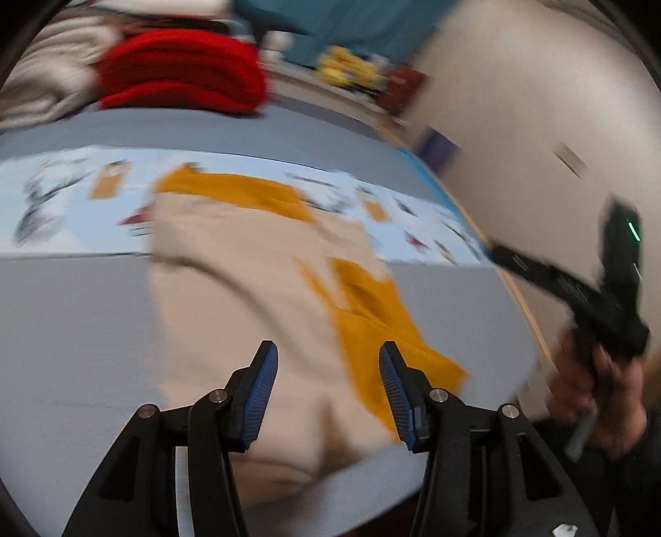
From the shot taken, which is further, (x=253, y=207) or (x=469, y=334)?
(x=469, y=334)

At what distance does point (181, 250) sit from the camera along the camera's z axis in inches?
8.40

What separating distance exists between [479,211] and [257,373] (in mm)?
1462

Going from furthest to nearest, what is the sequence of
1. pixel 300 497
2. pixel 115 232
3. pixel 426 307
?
pixel 426 307 → pixel 115 232 → pixel 300 497

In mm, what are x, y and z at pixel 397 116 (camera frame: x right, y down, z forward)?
(428, -1019, 1298)

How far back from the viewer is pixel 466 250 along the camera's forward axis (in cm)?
79.4

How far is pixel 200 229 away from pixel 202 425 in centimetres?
20.8

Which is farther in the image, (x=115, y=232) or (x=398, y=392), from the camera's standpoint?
(x=115, y=232)

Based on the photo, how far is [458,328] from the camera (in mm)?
502

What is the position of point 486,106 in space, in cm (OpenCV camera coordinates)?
(93.3, -103.0, 101.8)

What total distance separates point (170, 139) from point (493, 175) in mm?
1450

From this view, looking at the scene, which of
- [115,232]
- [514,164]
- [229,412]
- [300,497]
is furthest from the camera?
[514,164]

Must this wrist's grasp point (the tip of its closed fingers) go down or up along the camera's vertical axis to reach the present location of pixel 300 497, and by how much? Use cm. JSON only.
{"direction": "down", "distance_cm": 19.4}

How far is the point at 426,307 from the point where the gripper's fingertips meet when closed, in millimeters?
411

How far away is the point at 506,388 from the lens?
461 millimetres

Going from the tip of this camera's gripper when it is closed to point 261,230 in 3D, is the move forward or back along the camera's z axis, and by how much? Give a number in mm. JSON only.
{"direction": "forward", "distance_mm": 130}

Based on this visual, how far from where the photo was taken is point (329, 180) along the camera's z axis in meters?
0.624

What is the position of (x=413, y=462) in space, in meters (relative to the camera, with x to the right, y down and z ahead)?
(0.116, 0.249, 0.269)

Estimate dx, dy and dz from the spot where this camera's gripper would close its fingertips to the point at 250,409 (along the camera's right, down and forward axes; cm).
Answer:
(-2.8, 1.1, -5.1)

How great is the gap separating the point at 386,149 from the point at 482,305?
881mm

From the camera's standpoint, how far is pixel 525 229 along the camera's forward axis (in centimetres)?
96.0

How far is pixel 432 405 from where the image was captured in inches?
2.94

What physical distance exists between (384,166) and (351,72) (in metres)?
0.731

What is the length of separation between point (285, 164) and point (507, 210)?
1.138m

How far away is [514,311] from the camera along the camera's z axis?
697 millimetres

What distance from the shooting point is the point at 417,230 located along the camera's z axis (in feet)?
2.265

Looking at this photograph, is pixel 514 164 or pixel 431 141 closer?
pixel 514 164
